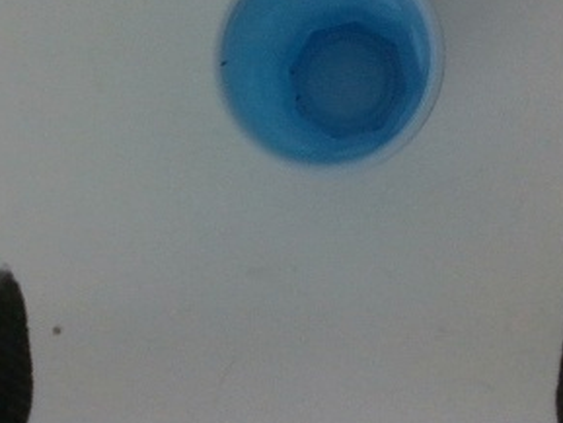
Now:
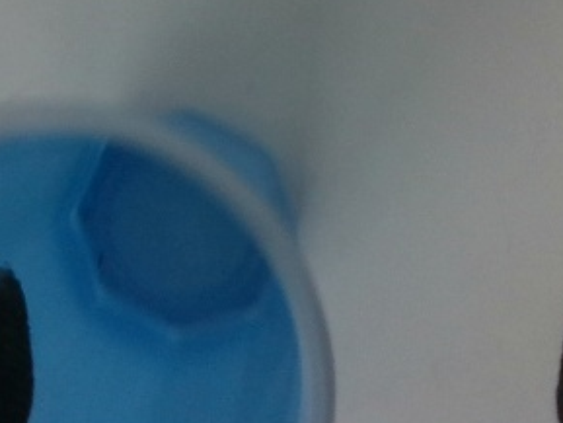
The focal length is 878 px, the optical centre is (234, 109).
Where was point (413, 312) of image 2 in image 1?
[472, 136]
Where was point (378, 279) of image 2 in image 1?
[454, 116]
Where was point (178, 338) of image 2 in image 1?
[338, 142]
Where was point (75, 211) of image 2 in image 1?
[289, 68]
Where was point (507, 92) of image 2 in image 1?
[531, 19]
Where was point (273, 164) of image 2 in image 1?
[402, 50]
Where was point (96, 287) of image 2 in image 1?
[296, 111]
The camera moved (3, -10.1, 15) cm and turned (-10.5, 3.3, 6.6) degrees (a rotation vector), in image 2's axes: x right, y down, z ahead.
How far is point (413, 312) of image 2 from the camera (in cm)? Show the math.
In image 1: (472, 136)
Lens distortion: small
Corrected for the turn = (472, 136) rotated by (10.5, -3.3, -6.6) degrees = (414, -50)
Shift in y = -50 - 312 = -362 px
Pixels from centre = -50 - 109 = -159 px
Depth = (focal length · move down - pixels from centre · move ahead) / shift = (878 · (-10.1) - (-159) · 15) / (-362) = (-8867.8 - (-2385)) / (-362) = -6482.8 / (-362) = 17.9 cm
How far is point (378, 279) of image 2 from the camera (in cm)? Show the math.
In image 1: (454, 116)
Lens distortion: small
Corrected for the turn = (454, 116) rotated by (10.5, -3.3, -6.6) degrees = (394, -68)
Shift in y = -68 - 279 = -347 px
Pixels from centre = -68 - 109 = -177 px
Depth = (focal length · move down - pixels from centre · move ahead) / shift = (878 · (-10.1) - (-177) · 15) / (-347) = (-8867.8 - (-2655)) / (-347) = -6212.8 / (-347) = 17.9 cm
